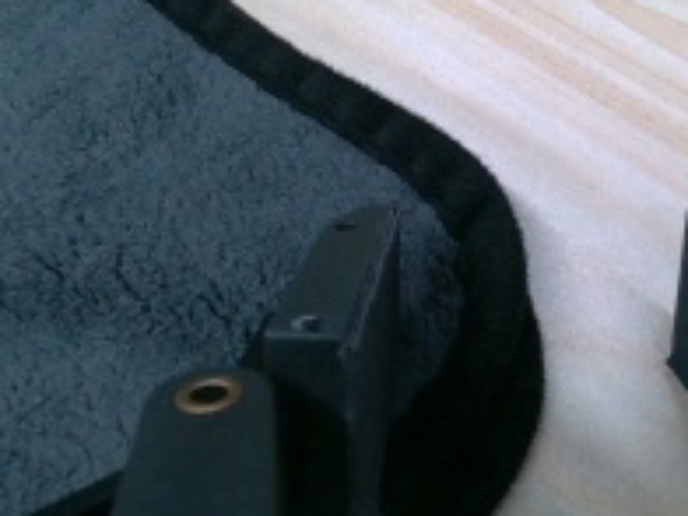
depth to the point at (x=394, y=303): 3.6 inches
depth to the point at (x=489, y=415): 4.1 inches
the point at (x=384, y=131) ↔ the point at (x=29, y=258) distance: 2.1 inches
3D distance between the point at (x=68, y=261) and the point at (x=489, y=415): 2.4 inches
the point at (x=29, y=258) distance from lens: 4.4 inches
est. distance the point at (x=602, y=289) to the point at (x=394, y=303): 1.5 inches
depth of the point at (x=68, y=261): 4.3 inches
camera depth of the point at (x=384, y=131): 4.8 inches
